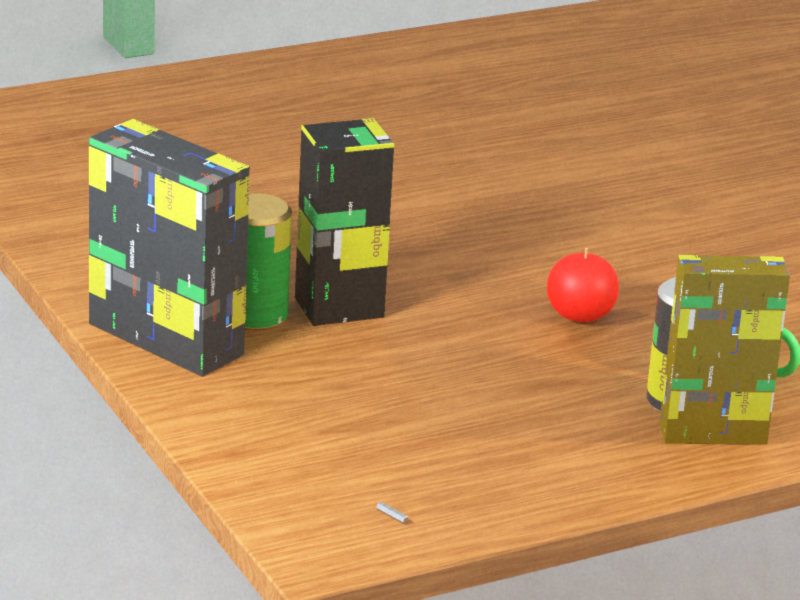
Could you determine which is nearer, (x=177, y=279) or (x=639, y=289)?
(x=177, y=279)

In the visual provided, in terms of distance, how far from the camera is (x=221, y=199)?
253.8 cm

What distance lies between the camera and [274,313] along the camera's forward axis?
2.690 m

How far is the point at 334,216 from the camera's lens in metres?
2.659

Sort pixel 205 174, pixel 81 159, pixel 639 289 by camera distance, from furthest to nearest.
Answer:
pixel 81 159, pixel 639 289, pixel 205 174

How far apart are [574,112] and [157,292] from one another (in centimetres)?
77.1

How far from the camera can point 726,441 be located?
2.547m

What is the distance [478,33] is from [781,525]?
1038 mm

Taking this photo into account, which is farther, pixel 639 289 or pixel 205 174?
pixel 639 289

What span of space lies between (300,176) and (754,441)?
0.518 m

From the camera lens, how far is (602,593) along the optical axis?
3866mm

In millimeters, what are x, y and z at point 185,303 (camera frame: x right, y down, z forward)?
(-203, 3, 2587)

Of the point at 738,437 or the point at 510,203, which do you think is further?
the point at 510,203

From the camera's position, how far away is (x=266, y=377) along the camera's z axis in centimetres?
261.5

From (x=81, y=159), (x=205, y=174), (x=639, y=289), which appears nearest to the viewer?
(x=205, y=174)

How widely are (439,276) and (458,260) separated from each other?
43 mm

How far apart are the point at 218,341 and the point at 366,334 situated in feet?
0.550

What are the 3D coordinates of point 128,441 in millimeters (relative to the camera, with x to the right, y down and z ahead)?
(-414, 216, 4163)

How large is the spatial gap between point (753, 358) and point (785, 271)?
90mm

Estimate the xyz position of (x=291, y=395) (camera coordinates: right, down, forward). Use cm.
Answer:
(-10.3, 9.0, 258.7)

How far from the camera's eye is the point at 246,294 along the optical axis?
8.771 ft

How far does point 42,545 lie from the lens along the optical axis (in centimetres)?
389.8

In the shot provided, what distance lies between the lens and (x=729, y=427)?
2540 mm
